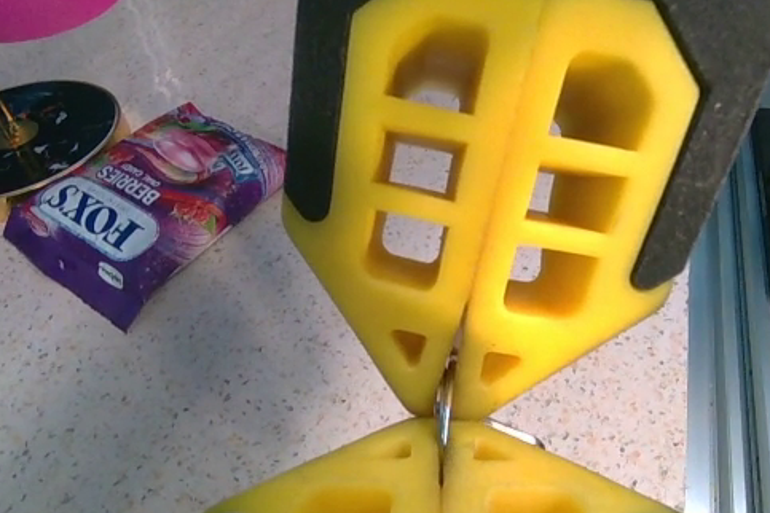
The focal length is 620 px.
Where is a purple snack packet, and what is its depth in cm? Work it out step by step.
Location: (112, 228)
Edge pixels: (58, 281), (225, 124)
Apparent size = sqrt((225 - 58)^2 + (281 - 124)^2) = 229 px
Actual size: about 15.2 cm
Depth = focal length * actual size / apparent size = 620 * 15.2 / 229 = 41.2 cm
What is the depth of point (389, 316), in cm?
8.2
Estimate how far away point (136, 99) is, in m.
0.529
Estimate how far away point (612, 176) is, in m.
0.074
